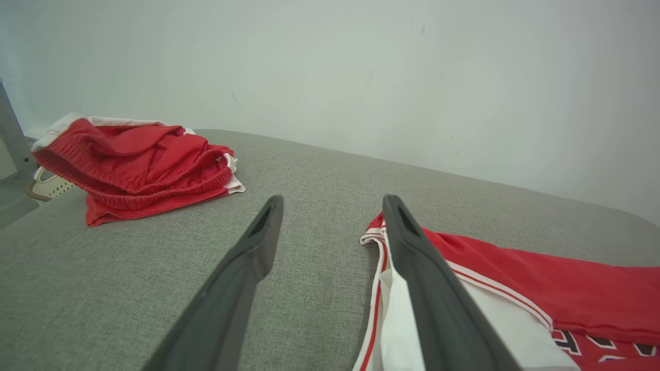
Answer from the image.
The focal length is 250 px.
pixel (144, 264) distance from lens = 20.0 cm
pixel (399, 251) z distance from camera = 8.2 cm
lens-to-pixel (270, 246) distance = 8.6 cm
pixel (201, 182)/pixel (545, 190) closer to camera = Pixel (201, 182)
